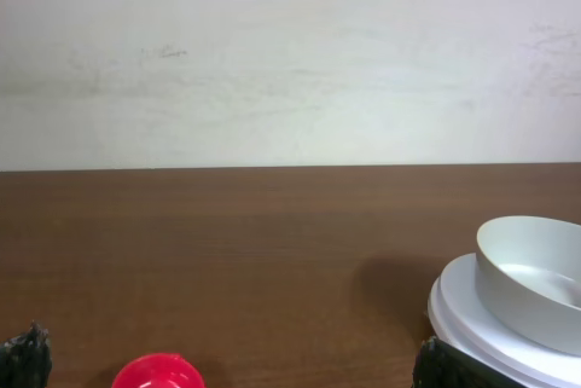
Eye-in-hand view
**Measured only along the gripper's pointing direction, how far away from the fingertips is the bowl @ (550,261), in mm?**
206mm

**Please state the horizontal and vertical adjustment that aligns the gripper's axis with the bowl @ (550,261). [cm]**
right: 26.1cm; down: 10.4cm

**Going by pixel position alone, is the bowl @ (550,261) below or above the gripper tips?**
above

